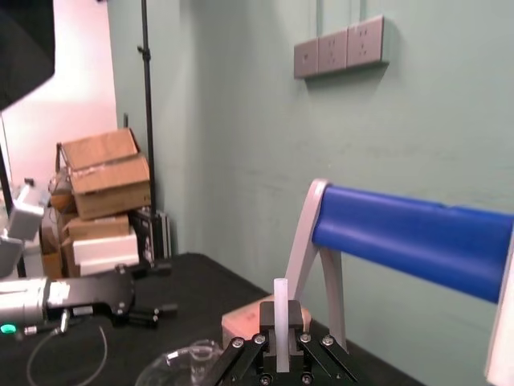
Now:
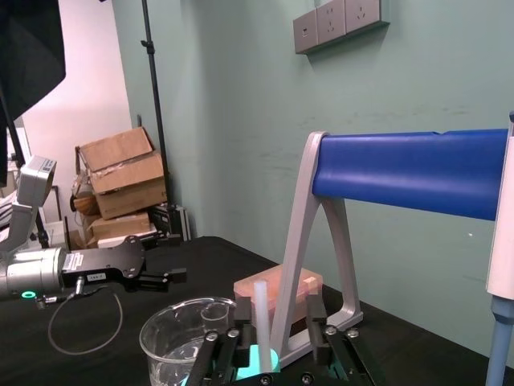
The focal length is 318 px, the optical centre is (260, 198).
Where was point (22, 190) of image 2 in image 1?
[15, 226]
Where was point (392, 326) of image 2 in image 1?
[376, 369]
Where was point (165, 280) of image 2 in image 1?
[155, 317]
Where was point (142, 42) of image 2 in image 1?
[138, 48]
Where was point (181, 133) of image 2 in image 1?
[169, 139]
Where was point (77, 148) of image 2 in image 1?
[59, 144]
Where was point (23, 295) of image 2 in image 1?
[2, 329]
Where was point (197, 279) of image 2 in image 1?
[182, 303]
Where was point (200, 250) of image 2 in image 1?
[184, 269]
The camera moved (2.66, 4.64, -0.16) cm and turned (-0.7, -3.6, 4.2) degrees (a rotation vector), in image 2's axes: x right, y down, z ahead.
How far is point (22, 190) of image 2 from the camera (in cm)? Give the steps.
In image 1: (15, 226)
Lens distortion: small
Without the rotation = (15, 226) rotated by (0.7, 3.6, -4.2) degrees = (48, 237)
Disparity in y = 237 − 190 = 47 px
Pixels from centre = 237 − 198 = 39 px
Depth = (focal length × move down − pixels from centre × move ahead) / disparity = (318 × 4.64 − 39 × (-0.16)) / 47 = (1475.52 − (-6.24)) / 47 = 1481.76 / 47 = 31.5 cm
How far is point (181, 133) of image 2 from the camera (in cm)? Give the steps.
In image 1: (169, 139)
Lens distortion: small
Without the rotation = (169, 139) rotated by (0.7, 3.6, -4.2) degrees = (186, 142)
Disparity in y = 142 − 133 = 9 px, too small to triangulate
Estimated depth ≈ 166.7 cm
